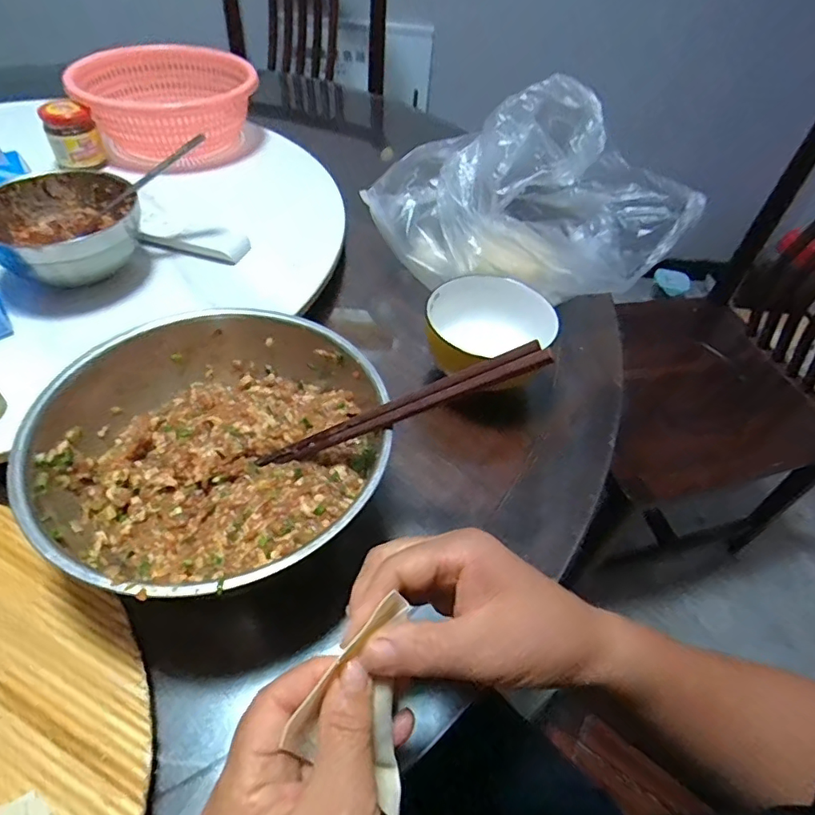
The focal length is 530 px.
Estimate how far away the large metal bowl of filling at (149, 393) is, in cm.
36.2
